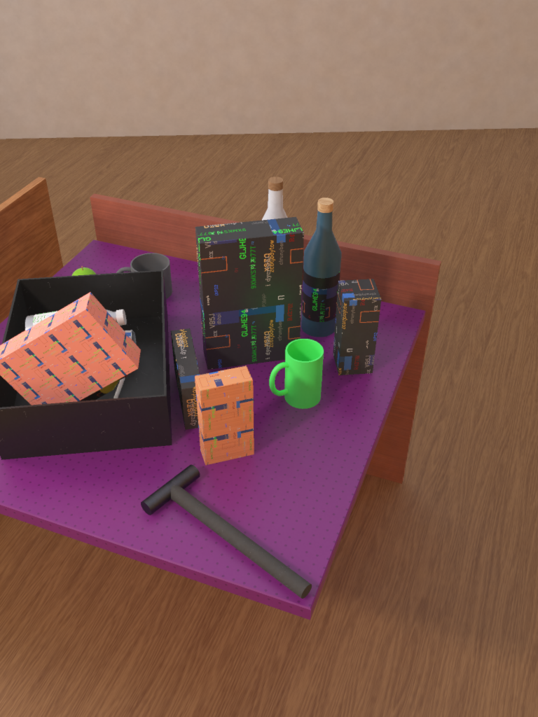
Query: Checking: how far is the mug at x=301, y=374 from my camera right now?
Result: 1.38 m
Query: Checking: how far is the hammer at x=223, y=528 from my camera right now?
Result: 1.18 m
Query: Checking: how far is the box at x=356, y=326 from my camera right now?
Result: 1.44 m
